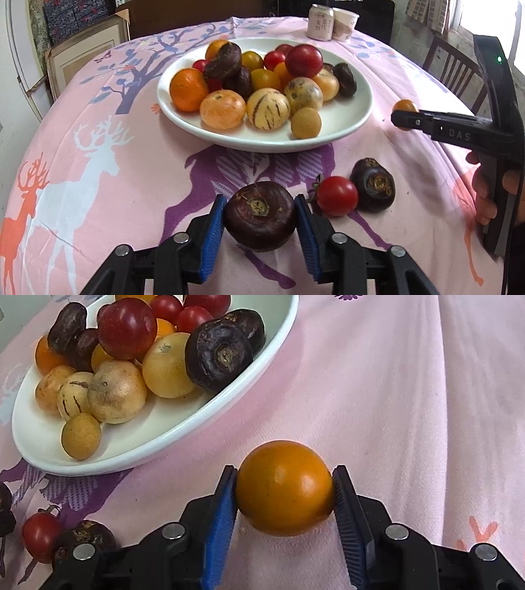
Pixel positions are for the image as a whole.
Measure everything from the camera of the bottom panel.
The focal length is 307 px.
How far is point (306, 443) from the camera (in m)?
0.16
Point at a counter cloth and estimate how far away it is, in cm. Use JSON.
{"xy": [434, 382], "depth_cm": 16.8}
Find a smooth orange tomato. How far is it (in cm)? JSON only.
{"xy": [285, 487], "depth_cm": 10.0}
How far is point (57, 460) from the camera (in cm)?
14.9
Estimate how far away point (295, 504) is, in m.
0.10
